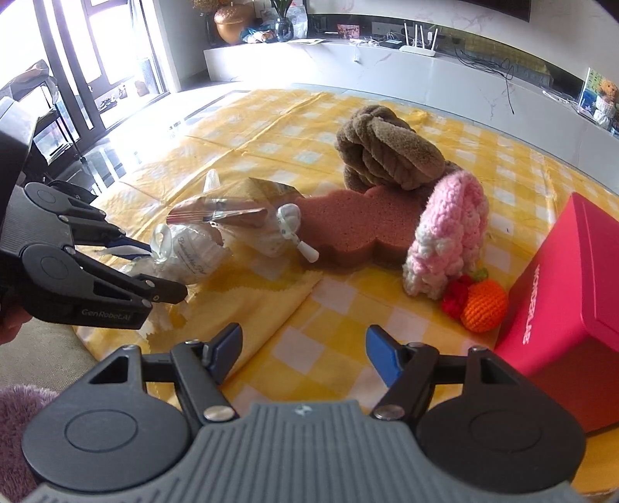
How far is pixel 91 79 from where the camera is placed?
2070 mm

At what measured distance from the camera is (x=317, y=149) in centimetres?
37.0

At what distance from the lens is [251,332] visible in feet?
0.700

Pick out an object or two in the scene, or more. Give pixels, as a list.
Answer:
- purple fluffy cloth (16,418)

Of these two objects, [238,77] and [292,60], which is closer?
[292,60]

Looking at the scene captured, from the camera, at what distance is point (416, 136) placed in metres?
0.188

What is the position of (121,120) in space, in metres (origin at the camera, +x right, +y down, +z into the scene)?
(-1.446, -1.116, 1.764)

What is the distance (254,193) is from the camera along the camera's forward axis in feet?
0.754

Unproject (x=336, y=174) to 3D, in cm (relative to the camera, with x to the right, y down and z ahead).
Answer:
(3.7, -10.1, 33.0)

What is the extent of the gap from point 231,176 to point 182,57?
226.7 cm

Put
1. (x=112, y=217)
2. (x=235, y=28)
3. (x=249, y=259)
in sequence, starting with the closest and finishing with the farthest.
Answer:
(x=249, y=259) → (x=112, y=217) → (x=235, y=28)

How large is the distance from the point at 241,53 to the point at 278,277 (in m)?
2.100

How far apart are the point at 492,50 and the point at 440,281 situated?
1.767 metres

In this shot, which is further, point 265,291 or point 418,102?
point 418,102

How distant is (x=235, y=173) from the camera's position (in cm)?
35.2

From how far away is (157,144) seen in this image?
1.371 m

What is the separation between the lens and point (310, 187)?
0.316 meters

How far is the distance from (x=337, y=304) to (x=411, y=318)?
2.35 inches
